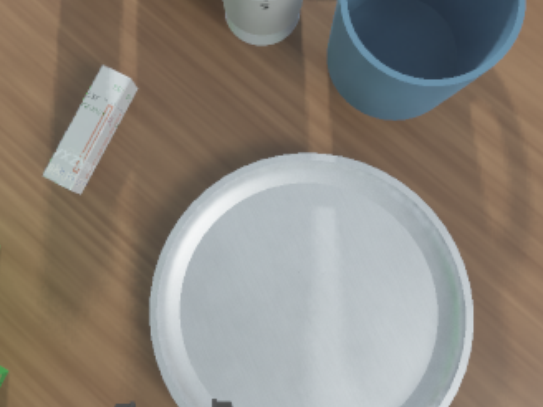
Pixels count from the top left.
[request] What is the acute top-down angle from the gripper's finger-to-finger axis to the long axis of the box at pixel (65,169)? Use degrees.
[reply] ~61 degrees
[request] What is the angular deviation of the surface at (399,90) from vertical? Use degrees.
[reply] ~1 degree
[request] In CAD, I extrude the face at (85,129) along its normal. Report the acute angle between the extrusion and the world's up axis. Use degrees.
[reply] ~0 degrees
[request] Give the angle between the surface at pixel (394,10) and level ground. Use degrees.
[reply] ~0 degrees
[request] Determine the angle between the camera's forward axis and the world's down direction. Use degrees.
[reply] ~6 degrees
